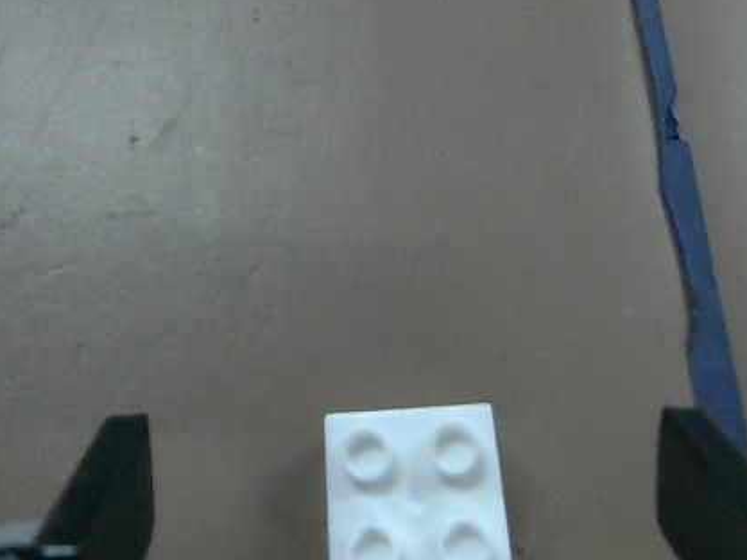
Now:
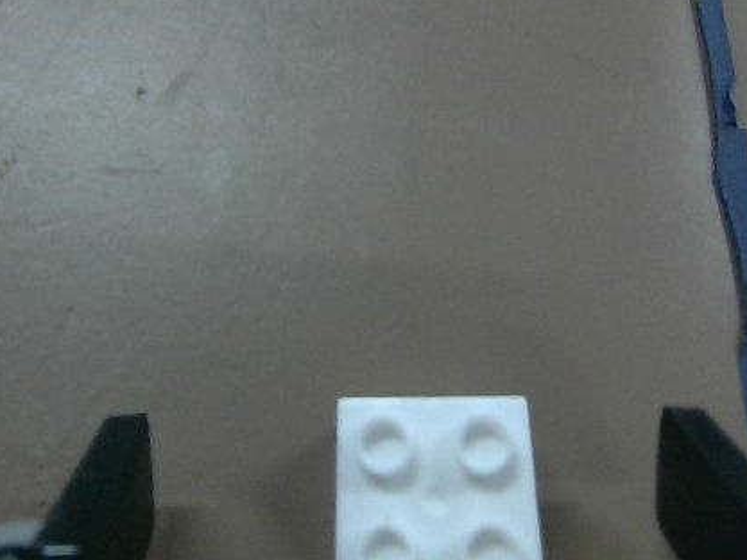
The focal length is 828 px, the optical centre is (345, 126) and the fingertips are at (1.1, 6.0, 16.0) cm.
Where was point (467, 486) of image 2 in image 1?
[441, 487]
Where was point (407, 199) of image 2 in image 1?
[381, 225]
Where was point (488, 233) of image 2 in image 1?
[455, 252]
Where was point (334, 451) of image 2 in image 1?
[323, 462]
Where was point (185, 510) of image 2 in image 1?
[193, 520]
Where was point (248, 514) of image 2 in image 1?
[249, 520]
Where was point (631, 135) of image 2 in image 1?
[583, 152]
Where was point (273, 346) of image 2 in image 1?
[266, 368]
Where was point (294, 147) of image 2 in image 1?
[276, 182]
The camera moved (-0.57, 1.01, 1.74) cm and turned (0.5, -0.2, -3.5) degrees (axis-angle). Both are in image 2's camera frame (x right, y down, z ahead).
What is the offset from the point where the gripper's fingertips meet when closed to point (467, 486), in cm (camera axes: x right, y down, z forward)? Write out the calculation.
Match in image 1: (441, 487)
Lens distortion: small
Without the rotation = (441, 487) rotated by (-0.5, 0.2, 3.5) degrees = (422, 501)
Disparity in x = 422 − 467 = -45 px
Pixels from centre = 422 − 345 = 77 px
Depth = (focal length × move right − pixels from centre × move ahead) / disparity = (828 × (-0.57) − 77 × 1.74) / (-45) = (-471.96 − 133.98) / (-45) = -605.94 / (-45) = 13.5 cm
Right of the camera = (x − centre x) × depth / focal length = (467 − 345) × 13.5 / 828 = 2.0 cm
Down from the camera = (y − centre y) × depth / focal length = (486 − 126) × 13.5 / 828 = 5.9 cm
From the fingertips = (right, down, depth) − fingertips = (2.0, 5.9, 13.5) − (1.1, 6.0, 16.0) = (0.9, -0.1, -2.5) cm
Between the fingers? yes
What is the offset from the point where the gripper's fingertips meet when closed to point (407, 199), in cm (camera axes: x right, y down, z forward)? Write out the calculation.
Match in image 1: (381, 225)
Lens distortion: small
Without the rotation = (381, 225) rotated by (-0.5, 0.2, 3.5) degrees = (378, 234)
Disparity in y = 234 − 199 = 35 px
Pixels from centre = 234 − 126 = 108 px
Depth = (focal length × move down − pixels from centre × move ahead) / disparity = (828 × 1.01 − 108 × 1.74) / 35 = (836.28 − 187.92) / 35 = 648.36 / 35 = 18.5 cm
Right of the camera = (x − centre x) × depth / focal length = (407 − 345) × 18.5 / 828 = 1.4 cm
Down from the camera = (y − centre y) × depth / focal length = (199 − 126) × 18.5 / 828 = 1.6 cm
From the fingertips = (right, down, depth) − fingertips = (1.4, 1.6, 18.5) − (1.1, 6.0, 16.0) = (0.3, -4.4, 2.5) cm
Between the fingers? no
